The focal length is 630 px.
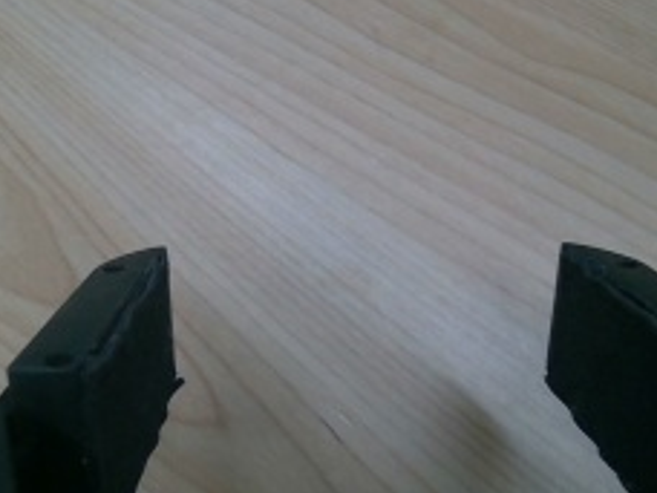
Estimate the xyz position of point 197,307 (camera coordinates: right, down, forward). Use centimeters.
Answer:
(-2.7, 1.3, 12.9)

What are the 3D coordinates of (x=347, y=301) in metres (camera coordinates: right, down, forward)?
(0.004, 0.011, 0.131)

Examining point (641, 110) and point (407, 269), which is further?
point (641, 110)

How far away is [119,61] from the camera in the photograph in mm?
159

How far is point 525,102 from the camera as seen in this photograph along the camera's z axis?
161mm

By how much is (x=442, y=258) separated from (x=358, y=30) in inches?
2.79

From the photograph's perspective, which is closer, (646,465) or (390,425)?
(646,465)

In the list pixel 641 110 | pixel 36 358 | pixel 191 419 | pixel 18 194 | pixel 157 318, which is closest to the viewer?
pixel 36 358

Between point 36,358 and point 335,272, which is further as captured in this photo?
point 335,272

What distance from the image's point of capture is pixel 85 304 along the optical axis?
76mm

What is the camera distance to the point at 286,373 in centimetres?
12.3

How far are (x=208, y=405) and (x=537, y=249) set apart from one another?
3.08 inches

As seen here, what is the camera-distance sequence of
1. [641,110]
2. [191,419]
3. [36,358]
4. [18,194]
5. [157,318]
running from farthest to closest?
[641,110] > [18,194] > [191,419] > [157,318] > [36,358]

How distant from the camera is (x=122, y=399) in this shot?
72 mm

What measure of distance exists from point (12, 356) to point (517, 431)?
0.325ft

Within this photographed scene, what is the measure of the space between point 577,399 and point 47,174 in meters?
0.119

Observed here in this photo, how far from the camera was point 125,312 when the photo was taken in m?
0.075

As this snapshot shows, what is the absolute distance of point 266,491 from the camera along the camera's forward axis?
0.113 m

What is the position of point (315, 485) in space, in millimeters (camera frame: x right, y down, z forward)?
(-2, 43, 114)

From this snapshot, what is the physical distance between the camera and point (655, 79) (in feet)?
0.551

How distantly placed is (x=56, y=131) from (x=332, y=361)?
0.282 ft

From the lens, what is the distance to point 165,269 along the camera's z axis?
0.092m

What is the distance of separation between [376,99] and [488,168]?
3.3 centimetres
